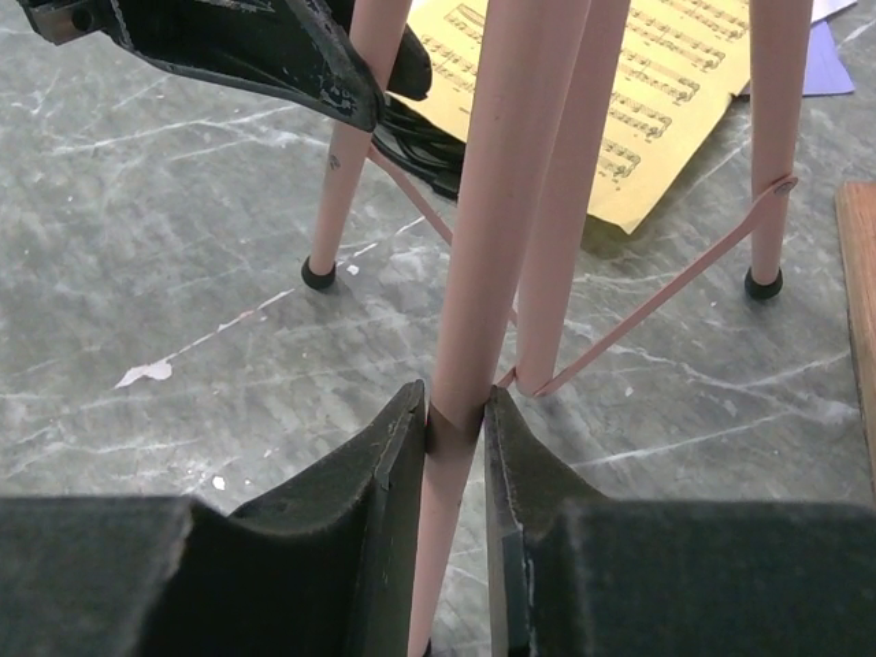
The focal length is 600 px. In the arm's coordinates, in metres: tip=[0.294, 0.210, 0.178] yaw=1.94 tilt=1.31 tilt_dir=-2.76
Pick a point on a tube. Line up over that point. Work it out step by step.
Tube: pixel (494, 205)
Where the gripper would land: (453, 400)
Gap right in the picture: about 0.012 m
Gap up in the picture: about 0.014 m
Picture right, in the arm's axes = (cos(yaw), sin(yaw)) = (cos(1.94), sin(1.94)) = (-0.361, 0.933)
Picture up, in the arm's axes = (-sin(yaw), cos(yaw)) = (-0.933, -0.361)
Move = gap right * picture right + gap up * picture up = 0.012 * (-0.361, 0.933) + 0.014 * (-0.933, -0.361) = (-0.017, 0.006) m
Target = tip + move = (0.294, 0.210) + (-0.017, 0.006) = (0.277, 0.216) m
Length of the move = sqrt((-0.017)^2 + 0.006^2) = 0.018 m
Lined up to begin with (within 0.02 m)? 0.018 < 0.02, so yes
